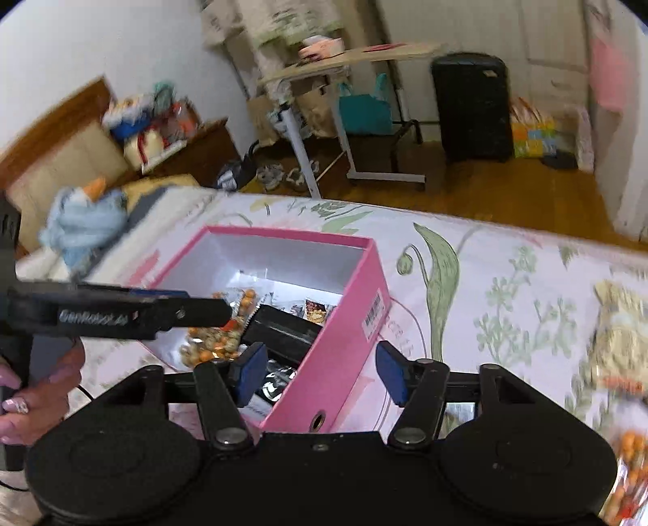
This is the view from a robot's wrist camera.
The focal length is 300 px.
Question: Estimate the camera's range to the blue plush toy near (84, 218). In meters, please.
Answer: ~0.800 metres.

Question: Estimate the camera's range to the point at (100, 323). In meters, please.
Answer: ~0.111 metres.

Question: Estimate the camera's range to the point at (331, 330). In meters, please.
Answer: ~0.252 metres.

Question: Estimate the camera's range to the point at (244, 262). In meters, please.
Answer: ~0.477 metres.

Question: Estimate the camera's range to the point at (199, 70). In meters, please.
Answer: ~1.381 metres.

